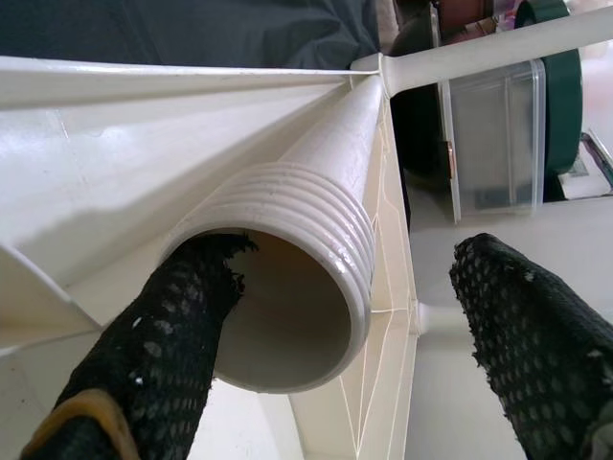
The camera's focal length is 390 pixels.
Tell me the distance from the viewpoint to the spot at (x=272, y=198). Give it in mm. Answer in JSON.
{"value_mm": 74}
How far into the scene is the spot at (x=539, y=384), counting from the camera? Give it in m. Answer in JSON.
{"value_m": 0.066}
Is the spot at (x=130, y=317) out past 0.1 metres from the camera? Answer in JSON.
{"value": false}
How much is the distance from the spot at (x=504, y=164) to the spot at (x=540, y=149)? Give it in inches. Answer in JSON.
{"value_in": 2.2}
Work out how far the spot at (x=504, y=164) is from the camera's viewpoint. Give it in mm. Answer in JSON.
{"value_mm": 634}
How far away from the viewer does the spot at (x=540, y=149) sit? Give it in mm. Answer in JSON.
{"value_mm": 601}
